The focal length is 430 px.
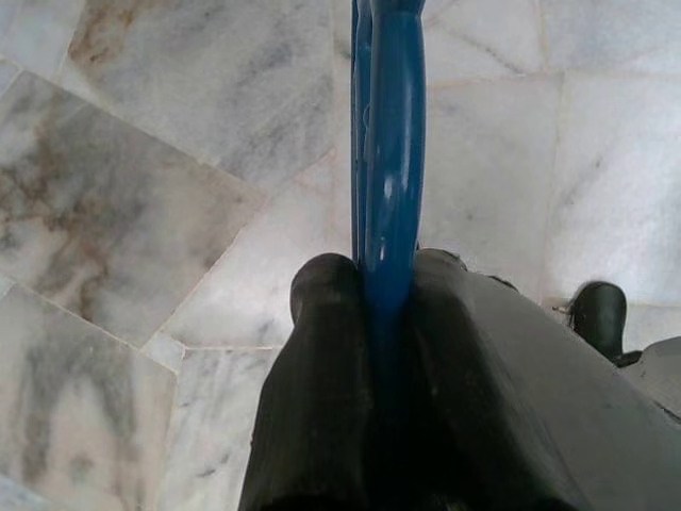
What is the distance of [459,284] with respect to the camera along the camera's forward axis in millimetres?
79

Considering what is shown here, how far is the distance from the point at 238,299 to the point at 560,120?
52.4 centimetres

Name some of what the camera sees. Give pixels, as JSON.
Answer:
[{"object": "blue hanger", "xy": [393, 137]}]

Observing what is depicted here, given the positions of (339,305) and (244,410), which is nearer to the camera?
(339,305)

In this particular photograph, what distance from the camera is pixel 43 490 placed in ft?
2.302

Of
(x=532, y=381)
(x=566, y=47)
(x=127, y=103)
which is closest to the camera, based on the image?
(x=532, y=381)

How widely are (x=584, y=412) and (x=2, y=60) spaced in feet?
2.907

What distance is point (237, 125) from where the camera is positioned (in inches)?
24.67

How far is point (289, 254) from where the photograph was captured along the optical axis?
627mm

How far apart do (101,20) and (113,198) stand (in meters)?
0.270

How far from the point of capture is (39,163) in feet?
2.191

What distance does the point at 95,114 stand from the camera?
65.1 centimetres

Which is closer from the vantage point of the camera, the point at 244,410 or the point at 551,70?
the point at 551,70

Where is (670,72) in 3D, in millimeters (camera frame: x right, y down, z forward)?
(442, -251, 560)

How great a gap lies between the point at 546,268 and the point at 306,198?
35.5 centimetres

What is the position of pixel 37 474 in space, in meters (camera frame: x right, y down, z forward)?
(-0.502, 0.354, 0.700)

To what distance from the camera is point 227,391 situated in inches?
25.69

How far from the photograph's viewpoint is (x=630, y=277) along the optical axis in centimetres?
58.5
